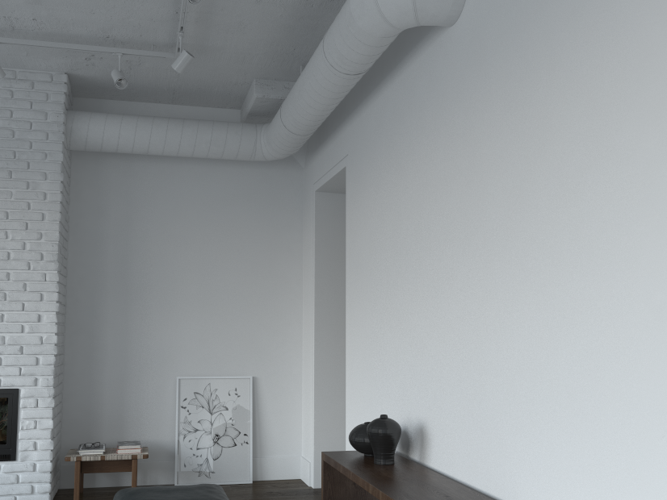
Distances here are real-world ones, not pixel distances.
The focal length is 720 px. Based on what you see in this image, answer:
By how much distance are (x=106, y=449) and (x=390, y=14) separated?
13.1 ft

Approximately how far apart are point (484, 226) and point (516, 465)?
968 mm

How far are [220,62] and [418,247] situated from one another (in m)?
2.41

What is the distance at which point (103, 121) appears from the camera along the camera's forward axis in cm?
557

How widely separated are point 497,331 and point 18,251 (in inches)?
149

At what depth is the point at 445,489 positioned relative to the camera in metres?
2.93

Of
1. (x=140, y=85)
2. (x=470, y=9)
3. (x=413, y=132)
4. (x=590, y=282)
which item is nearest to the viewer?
(x=590, y=282)

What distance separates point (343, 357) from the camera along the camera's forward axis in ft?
19.5

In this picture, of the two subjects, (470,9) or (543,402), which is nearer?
(543,402)

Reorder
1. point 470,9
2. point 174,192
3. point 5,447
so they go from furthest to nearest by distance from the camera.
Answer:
point 174,192, point 5,447, point 470,9

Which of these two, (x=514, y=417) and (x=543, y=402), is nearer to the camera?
(x=543, y=402)

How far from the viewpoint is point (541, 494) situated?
2519mm

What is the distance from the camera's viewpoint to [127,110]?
20.0ft

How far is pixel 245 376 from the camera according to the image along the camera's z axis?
6.07 meters

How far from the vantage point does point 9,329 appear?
510 cm

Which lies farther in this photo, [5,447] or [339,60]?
[5,447]

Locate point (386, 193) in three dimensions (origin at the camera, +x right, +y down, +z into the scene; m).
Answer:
(0.31, -0.33, 4.24)

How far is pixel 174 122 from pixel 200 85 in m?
0.36

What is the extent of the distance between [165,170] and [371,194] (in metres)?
2.36

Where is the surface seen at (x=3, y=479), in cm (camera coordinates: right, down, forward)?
(-235, 164, 498)

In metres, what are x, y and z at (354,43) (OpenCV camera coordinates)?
(0.11, -1.05, 3.65)

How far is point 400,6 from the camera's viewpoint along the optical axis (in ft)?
10.8

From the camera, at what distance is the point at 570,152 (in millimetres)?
2434
